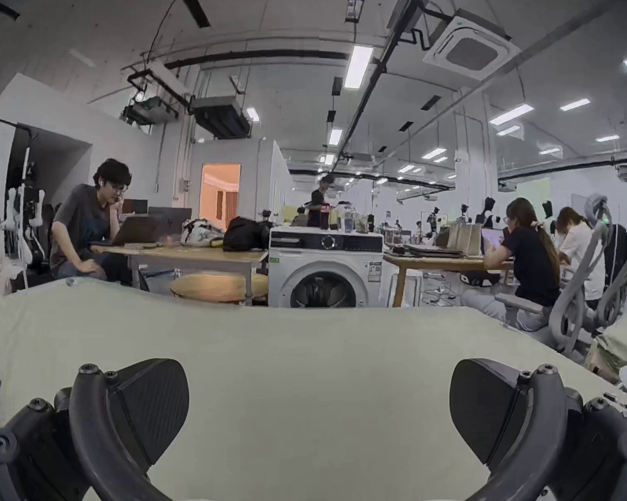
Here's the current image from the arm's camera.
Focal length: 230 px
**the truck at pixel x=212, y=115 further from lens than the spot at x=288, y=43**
Not in view

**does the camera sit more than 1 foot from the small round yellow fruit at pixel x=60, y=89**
Not in view

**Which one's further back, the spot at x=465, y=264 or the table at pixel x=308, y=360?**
The spot at x=465, y=264

